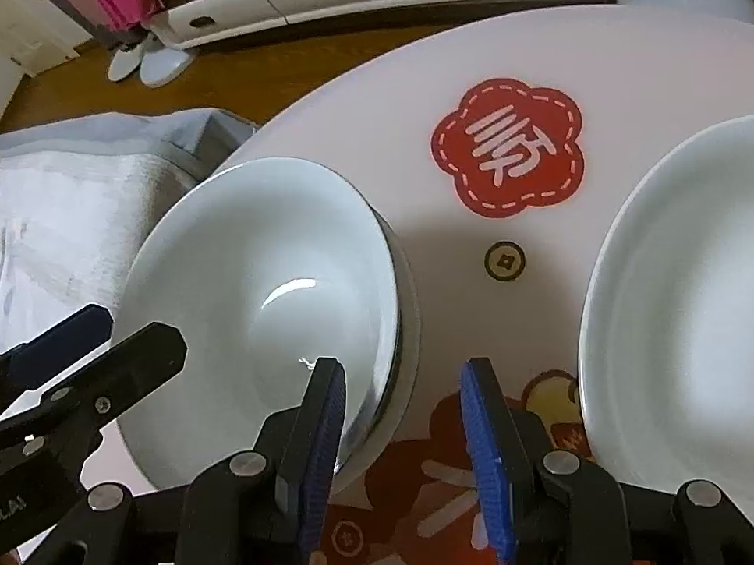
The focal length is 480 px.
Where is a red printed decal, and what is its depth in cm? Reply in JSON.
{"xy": [510, 152], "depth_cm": 20.7}
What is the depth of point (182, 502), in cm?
7.0
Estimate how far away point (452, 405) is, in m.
0.186
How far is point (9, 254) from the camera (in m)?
0.818
